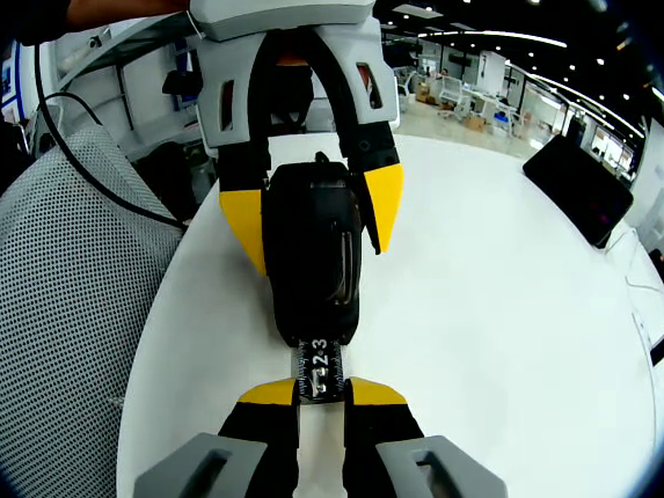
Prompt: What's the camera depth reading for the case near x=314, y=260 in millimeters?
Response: around 108 millimeters

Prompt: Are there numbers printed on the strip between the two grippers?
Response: Yes, there are.

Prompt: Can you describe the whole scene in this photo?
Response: Two grippers with yellow on their fingers meet over a white table, one gripping a black tape measure and the other at the end of its tape. A grey mesh surface is on the left and a dark rectangular object rests on the table to the right. An office with desks and chairs is visible in the background.

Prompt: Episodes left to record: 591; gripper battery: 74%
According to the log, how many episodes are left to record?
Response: 591 episodes

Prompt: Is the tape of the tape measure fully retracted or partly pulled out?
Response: Partly pulled out

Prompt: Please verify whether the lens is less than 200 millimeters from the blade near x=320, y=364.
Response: yes

